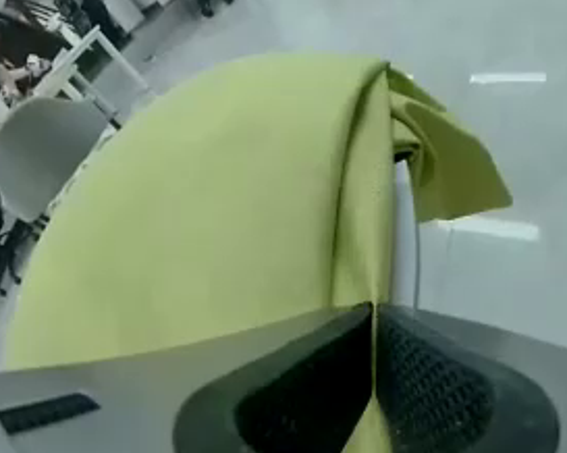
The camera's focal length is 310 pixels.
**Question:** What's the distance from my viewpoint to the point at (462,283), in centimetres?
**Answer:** around 69.2 centimetres

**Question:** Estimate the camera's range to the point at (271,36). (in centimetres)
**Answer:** around 203.7 centimetres

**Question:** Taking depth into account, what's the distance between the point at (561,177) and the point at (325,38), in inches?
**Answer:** around 59.1 inches

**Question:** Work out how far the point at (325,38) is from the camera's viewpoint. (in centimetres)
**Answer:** around 161.6 centimetres

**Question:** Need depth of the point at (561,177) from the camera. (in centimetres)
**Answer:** around 61.5 centimetres

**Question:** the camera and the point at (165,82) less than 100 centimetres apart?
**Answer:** no

